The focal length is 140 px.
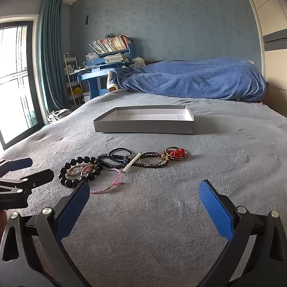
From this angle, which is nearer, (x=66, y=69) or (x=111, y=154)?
(x=111, y=154)

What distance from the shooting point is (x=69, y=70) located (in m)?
1.78

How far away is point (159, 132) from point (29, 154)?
39.8cm

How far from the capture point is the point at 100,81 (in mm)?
2016

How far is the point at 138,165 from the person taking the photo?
0.804 feet

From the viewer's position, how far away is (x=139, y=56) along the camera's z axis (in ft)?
5.40

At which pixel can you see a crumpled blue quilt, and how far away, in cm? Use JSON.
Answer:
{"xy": [199, 77], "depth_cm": 93.2}

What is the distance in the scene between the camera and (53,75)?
1.54 metres

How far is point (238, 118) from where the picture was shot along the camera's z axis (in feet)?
1.50

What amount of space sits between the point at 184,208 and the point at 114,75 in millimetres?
1215

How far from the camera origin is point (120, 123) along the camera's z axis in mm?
364

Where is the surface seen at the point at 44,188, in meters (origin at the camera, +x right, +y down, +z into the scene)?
(-0.178, 0.081, 0.189)

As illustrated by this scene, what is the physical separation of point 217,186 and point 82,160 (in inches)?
9.85

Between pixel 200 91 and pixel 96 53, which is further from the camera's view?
pixel 96 53

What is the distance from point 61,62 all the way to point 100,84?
818 millimetres

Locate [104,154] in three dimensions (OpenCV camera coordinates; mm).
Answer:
(-81, 24, 277)

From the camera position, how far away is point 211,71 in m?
0.91

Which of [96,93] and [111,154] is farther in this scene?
[96,93]
